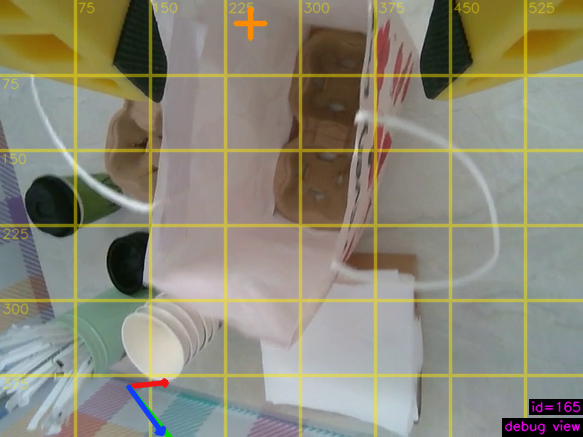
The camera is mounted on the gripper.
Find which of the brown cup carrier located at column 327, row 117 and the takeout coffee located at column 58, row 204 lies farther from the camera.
the takeout coffee
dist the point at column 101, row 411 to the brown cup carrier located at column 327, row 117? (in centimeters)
approximately 68.7 cm
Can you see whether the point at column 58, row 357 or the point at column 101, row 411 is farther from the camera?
the point at column 101, row 411
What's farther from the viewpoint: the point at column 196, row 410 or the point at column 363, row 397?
the point at column 196, row 410
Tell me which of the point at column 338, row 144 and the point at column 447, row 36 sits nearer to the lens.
the point at column 447, row 36
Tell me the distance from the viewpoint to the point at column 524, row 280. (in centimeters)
approximately 40.6 cm
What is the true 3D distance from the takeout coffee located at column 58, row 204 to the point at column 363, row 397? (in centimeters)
approximately 47.3 cm
